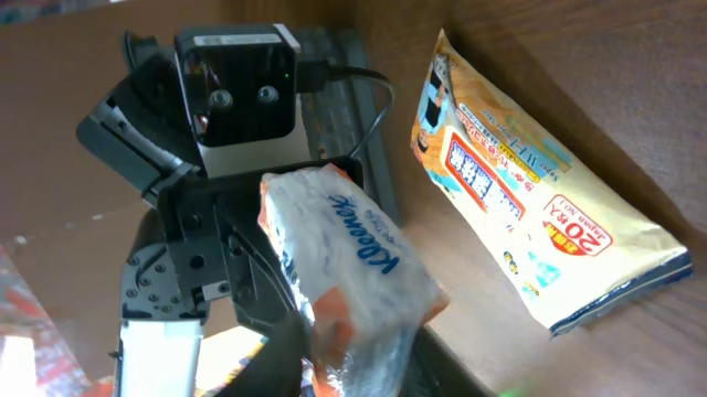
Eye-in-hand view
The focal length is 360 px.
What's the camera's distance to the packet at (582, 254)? 21.6 centimeters
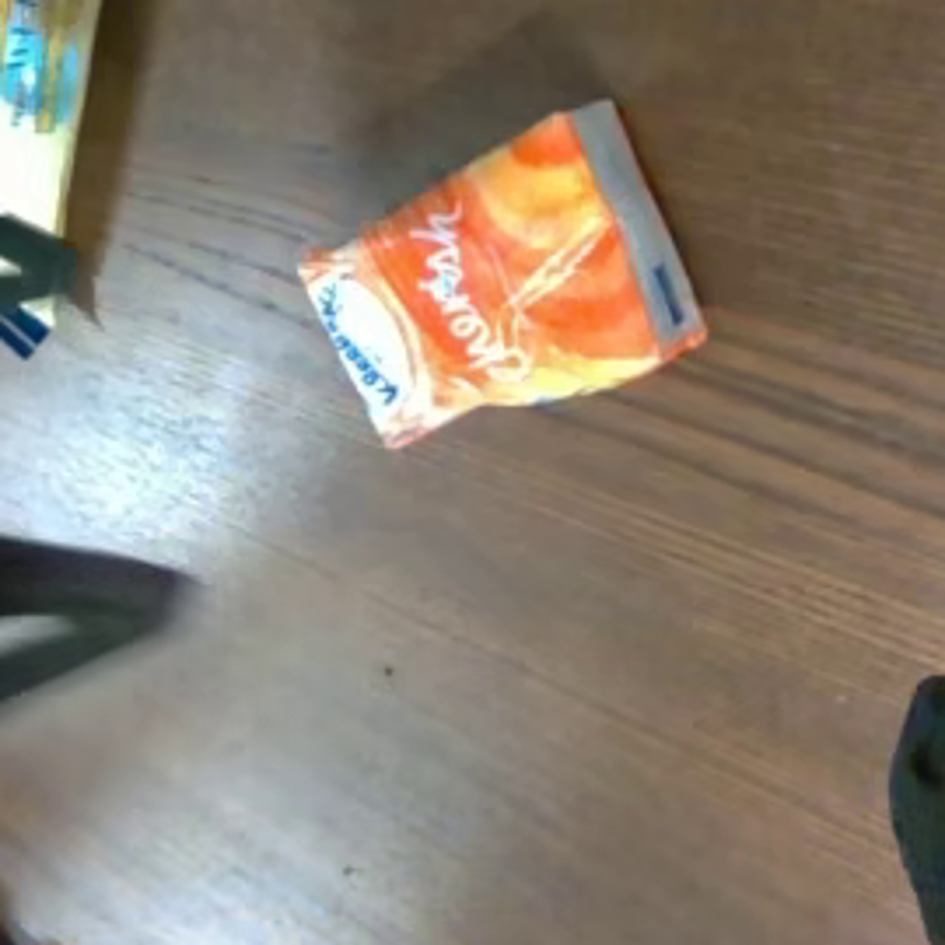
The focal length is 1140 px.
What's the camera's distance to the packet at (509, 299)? 22.3 centimeters
